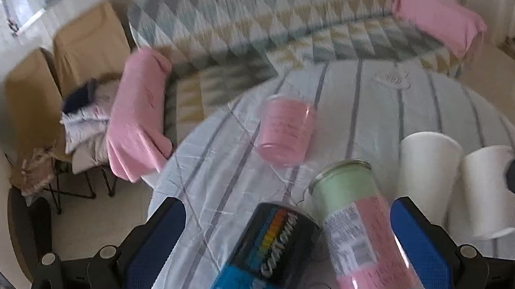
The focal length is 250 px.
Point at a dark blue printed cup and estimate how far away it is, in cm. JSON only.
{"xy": [264, 269], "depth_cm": 16.3}
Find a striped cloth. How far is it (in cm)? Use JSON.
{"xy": [372, 96], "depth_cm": 36.0}
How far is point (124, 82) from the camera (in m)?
0.817
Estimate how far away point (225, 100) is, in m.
0.959
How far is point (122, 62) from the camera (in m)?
1.067
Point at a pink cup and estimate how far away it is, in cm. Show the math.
Position in the image: (288, 131)
Edge pixels: (277, 167), (293, 98)
Apparent size = √((293 − 277)² + (167 − 98)²) = 71 px
Actual size ≈ 8.5 cm
Depth = focal length × actual size / apparent size = 250 × 8.5 / 71 = 29.9 cm
